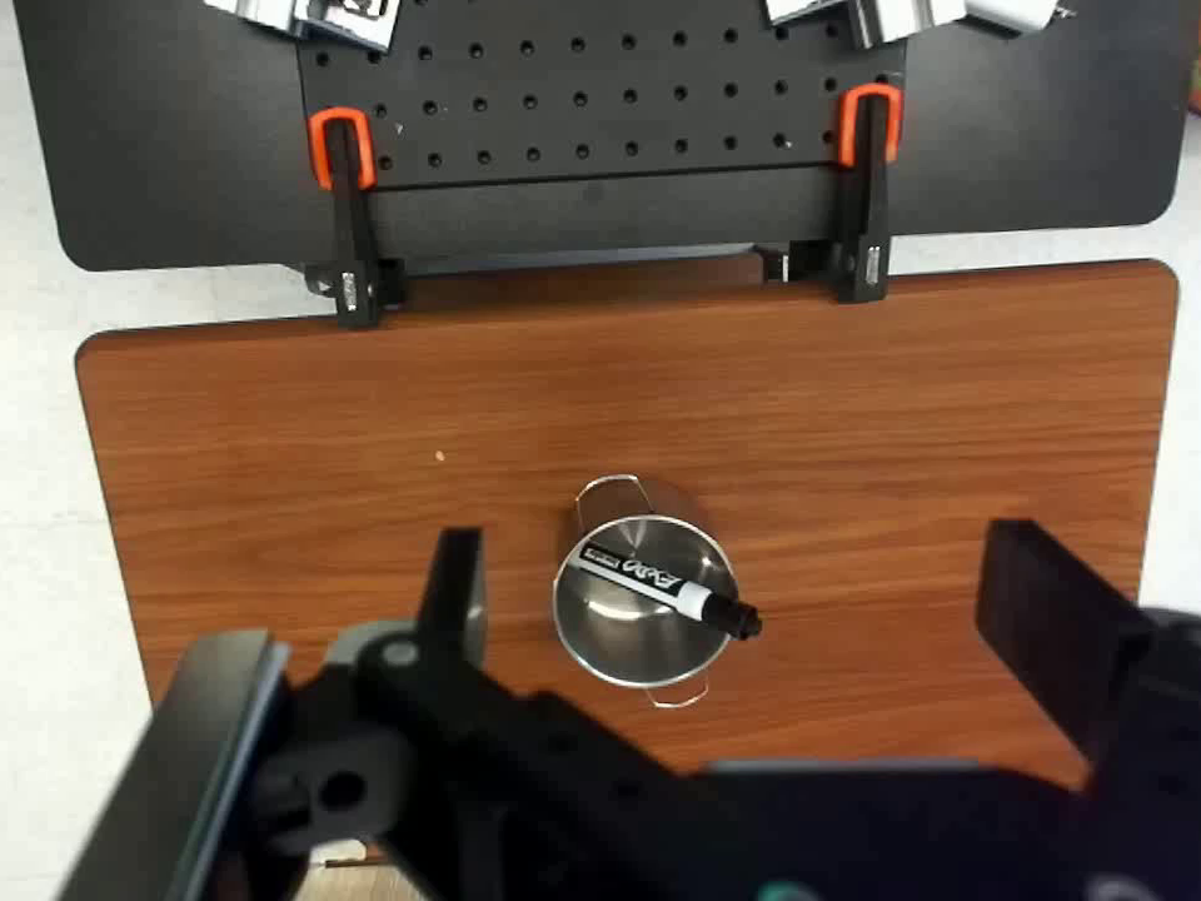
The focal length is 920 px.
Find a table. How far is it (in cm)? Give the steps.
Position in the image: (967, 374)
Edge pixels: (122, 570), (1148, 516)
Size in the image = sqrt((1148 - 122)^2 + (570 - 516)^2) = 1027 px
Actual size ≈ 59.9 cm
Depth = focal length * actual size / size in the image = 920 * 59.9 / 1027 = 53.7 cm
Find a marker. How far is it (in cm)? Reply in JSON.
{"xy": [668, 590], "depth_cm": 48.6}
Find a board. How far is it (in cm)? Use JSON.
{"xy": [654, 119], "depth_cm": 47.0}
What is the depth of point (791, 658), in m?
0.56
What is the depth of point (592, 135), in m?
0.47
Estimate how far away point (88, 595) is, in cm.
146.3
